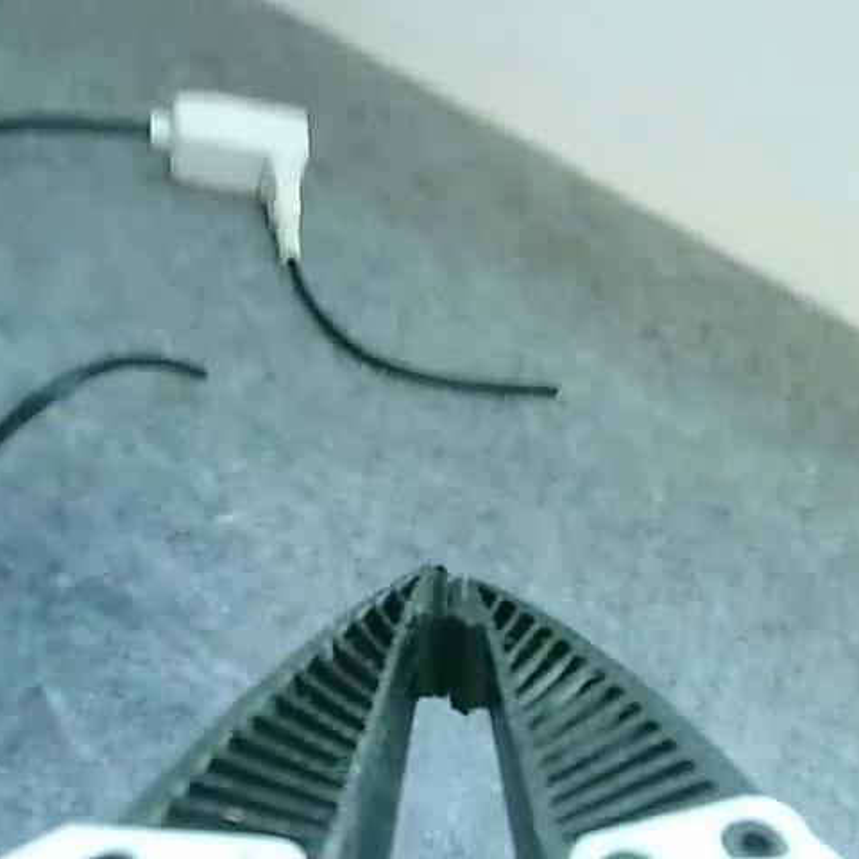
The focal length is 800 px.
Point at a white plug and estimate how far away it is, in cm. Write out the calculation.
Position in the image: (231, 144)
Opposite edges: (171, 170), (301, 181)
Size in the image = √((301 − 171)² + (181 − 170)²) = 130 px
True size ≈ 5.0 cm
Depth = focal length × true size ÷ size in the image = 800 × 5.0 ÷ 130 = 30.8 cm
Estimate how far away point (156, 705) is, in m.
0.219
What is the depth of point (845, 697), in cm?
31.3
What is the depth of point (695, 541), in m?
0.324
